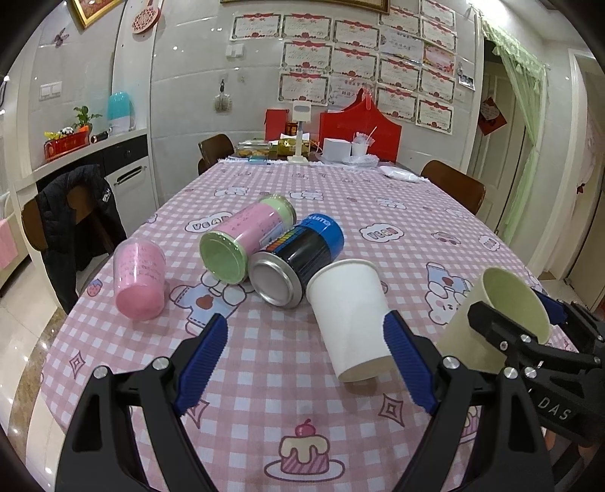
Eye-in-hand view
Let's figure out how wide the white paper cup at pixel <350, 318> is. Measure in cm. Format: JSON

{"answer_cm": 5.9}

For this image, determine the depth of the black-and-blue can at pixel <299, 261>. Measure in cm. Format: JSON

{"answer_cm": 21.4}

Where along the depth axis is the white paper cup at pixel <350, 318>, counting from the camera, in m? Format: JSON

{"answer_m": 0.167}

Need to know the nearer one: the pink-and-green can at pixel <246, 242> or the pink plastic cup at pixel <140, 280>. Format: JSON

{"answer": "pink plastic cup"}

